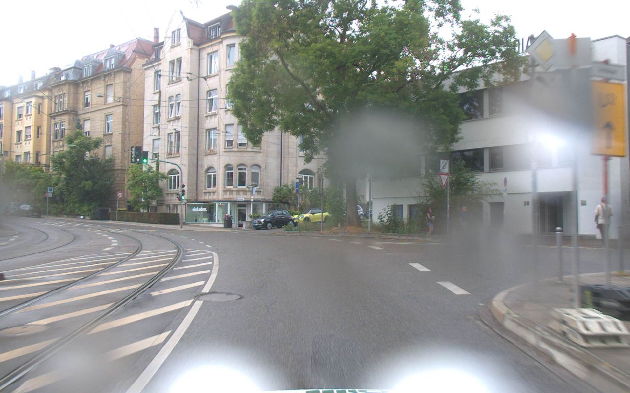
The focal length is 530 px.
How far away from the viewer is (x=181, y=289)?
9.33 metres

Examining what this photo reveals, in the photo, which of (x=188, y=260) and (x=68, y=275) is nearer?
(x=68, y=275)

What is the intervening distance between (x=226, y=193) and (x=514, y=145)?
28134mm

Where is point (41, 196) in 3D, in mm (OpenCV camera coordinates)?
(-35847, 359, 68144)

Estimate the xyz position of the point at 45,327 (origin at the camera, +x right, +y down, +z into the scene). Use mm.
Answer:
(-3445, 1601, 6637)

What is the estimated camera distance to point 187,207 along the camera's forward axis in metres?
52.7

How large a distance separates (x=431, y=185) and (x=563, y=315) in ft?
80.2

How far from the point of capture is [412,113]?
25.9 metres

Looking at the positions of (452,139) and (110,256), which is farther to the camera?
(452,139)

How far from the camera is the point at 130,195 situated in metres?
64.9

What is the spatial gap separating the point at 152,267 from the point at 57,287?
3.21 metres

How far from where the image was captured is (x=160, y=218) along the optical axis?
51.5m

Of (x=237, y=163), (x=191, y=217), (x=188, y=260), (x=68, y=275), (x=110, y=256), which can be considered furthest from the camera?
(x=191, y=217)

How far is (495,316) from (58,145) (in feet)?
247

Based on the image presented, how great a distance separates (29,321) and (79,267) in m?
7.29

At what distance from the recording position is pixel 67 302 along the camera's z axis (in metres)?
8.31

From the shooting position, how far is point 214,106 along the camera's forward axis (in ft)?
173

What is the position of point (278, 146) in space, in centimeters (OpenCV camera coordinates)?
(-416, -440, 5247)

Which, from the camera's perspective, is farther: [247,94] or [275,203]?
[275,203]

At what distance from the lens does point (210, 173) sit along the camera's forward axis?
174ft

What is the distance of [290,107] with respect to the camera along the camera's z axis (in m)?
33.6

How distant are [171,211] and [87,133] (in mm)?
23128

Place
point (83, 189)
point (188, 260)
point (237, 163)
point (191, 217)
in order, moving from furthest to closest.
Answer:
point (83, 189), point (191, 217), point (237, 163), point (188, 260)
